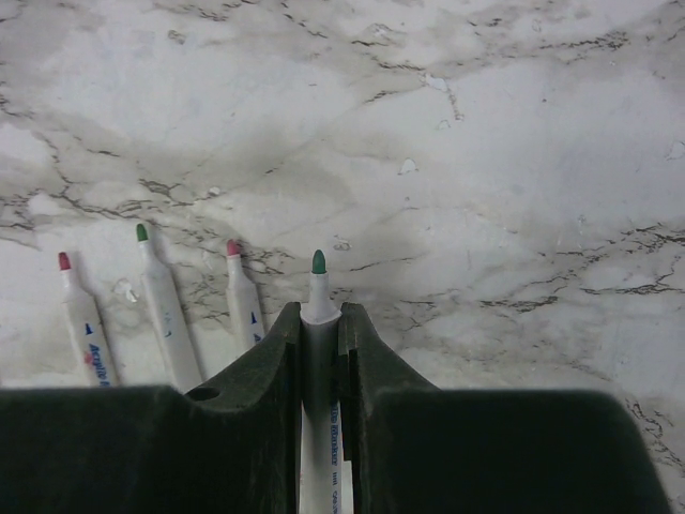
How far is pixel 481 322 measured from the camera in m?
0.174

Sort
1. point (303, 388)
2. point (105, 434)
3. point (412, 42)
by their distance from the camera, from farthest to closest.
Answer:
point (412, 42) → point (303, 388) → point (105, 434)

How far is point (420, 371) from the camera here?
179mm

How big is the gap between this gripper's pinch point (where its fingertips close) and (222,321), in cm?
5.7

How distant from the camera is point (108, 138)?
17.5 centimetres

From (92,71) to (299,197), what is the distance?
0.100 meters

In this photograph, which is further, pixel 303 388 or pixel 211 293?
pixel 211 293

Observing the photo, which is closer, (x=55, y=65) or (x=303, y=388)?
(x=303, y=388)

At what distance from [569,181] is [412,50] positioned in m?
0.080

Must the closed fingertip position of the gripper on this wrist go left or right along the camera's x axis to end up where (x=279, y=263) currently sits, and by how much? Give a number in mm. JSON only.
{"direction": "left", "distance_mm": 20}

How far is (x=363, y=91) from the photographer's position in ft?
0.544

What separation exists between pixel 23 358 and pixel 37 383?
0.014 meters

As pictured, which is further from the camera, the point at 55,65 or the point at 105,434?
the point at 55,65

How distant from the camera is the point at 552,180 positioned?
0.165 meters

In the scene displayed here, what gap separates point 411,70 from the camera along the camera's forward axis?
0.536 ft

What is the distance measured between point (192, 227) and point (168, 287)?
27mm

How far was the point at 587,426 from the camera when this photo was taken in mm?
33

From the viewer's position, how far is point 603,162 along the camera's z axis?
0.163 metres

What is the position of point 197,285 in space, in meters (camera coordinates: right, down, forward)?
(-0.063, 0.011, 0.181)

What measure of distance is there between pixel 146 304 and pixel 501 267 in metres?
0.152

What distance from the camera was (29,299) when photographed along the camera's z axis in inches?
7.35

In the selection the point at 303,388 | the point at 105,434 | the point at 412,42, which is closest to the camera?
the point at 105,434

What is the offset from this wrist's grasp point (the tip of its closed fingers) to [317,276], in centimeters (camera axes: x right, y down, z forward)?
(-0.3, -1.2, -0.4)

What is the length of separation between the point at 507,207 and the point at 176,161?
13.7cm

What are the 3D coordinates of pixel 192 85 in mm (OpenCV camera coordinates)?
(-62, -71, 170)

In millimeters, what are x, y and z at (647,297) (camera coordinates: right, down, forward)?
(122, 15, 168)

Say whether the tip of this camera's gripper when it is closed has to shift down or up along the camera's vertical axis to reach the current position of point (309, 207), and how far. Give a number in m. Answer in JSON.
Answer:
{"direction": "up", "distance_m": 0.039}
